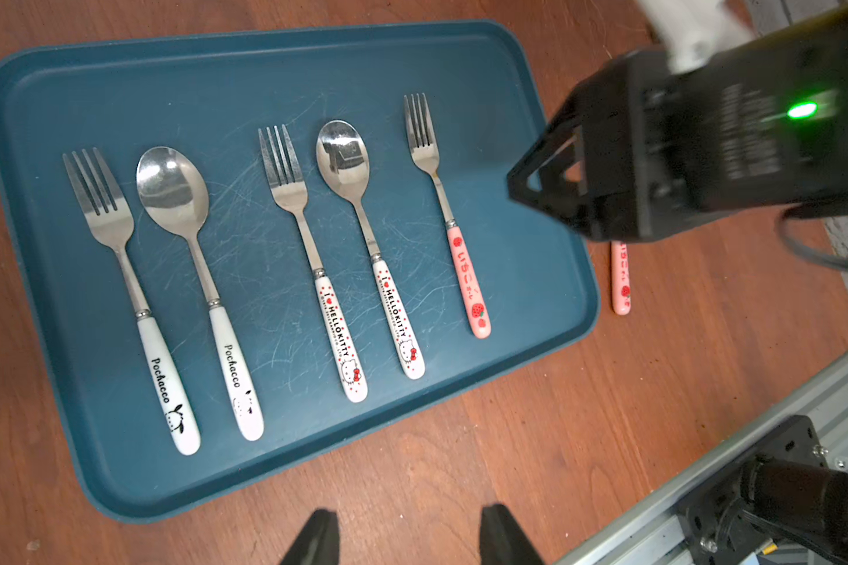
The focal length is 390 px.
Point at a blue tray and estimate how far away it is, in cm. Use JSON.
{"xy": [237, 75], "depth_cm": 27.0}
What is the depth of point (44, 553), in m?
0.21
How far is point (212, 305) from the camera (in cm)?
24.2
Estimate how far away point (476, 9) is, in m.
0.34
